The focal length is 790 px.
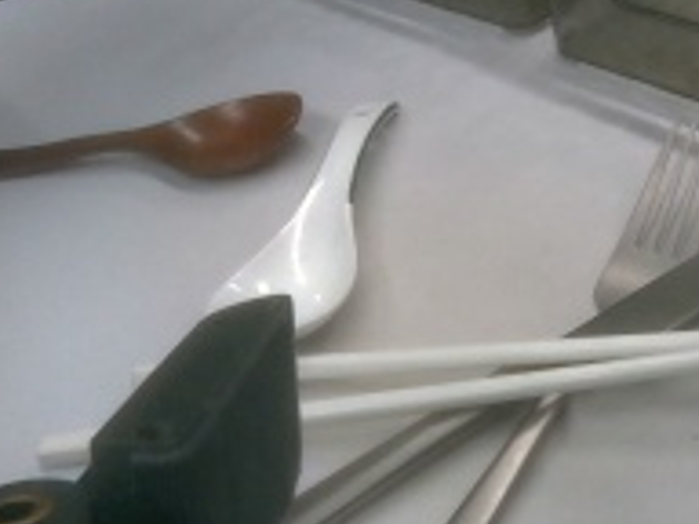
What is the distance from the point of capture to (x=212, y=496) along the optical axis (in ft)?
0.243

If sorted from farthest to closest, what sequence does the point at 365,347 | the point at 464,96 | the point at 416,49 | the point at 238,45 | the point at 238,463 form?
the point at 238,45, the point at 416,49, the point at 464,96, the point at 365,347, the point at 238,463

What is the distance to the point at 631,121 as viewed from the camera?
0.268 meters

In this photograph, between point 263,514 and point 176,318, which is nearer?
point 263,514

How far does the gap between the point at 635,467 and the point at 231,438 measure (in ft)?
0.440

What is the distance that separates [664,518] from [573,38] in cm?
18.9

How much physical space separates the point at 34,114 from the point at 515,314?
26.9 centimetres

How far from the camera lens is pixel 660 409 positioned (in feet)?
0.622

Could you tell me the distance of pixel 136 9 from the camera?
0.446 meters

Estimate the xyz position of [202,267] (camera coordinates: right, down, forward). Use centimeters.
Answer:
(-5.0, 0.2, 28.3)

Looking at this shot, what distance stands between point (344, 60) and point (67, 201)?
0.128 metres

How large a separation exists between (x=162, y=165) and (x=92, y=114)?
6.7 cm

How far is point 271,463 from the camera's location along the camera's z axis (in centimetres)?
9.1

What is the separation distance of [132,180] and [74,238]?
3.3cm

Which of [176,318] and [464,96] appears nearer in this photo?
[176,318]

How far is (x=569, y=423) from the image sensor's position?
7.68 inches

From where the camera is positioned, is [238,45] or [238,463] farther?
[238,45]

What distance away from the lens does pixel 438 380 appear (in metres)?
0.215

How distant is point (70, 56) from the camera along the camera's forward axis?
42.8 centimetres

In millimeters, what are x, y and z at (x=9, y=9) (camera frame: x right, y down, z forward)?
(-194, -146, 496)

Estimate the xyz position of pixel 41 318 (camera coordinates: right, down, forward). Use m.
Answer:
(-0.104, 0.020, 0.289)

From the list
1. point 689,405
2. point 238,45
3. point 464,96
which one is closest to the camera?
point 689,405

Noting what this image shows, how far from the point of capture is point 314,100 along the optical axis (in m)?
0.336
